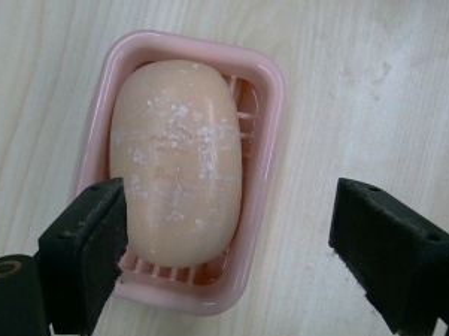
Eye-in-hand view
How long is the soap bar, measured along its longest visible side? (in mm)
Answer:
Around 89 mm long.
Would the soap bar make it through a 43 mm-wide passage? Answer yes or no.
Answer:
No
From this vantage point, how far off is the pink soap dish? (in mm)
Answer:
About 150 mm from the camera.
